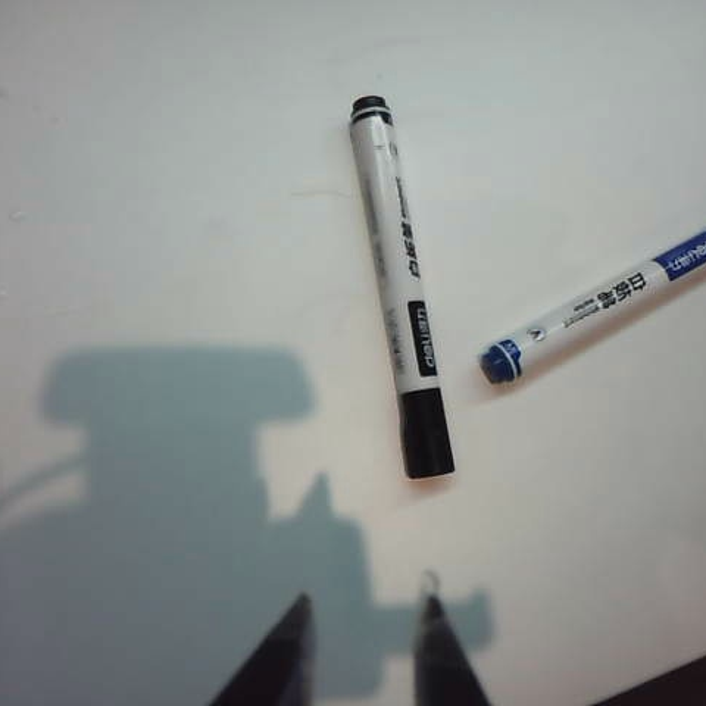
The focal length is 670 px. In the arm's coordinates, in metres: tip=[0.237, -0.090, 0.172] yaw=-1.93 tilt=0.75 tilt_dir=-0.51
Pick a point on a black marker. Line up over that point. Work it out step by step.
Black marker: pixel (425, 440)
Spot straight below the gripper: (346, 554)
Gap right in the image ≈ 0.025 m
Gap up in the image ≈ 0.041 m
Image right, in the arm's axes = (cos(yaw), sin(yaw)) = (cos(-1.93), sin(-1.93)) = (-0.352, -0.936)
Image up, in the arm's axes = (-sin(yaw), cos(yaw)) = (0.936, -0.352)
Move = gap right × image right + gap up × image up = 0.025 × (-0.352, -0.936) + 0.041 × (0.936, -0.352) = (0.030, -0.038) m
New position = tip + move = (0.237, -0.090) + (0.030, -0.038) = (0.267, -0.128) m
Distance to move = √(0.030² + (-0.038)²) = 0.048 m
Already lined up (within 0.02 m)? 0.048 ≥ 0.02, so no
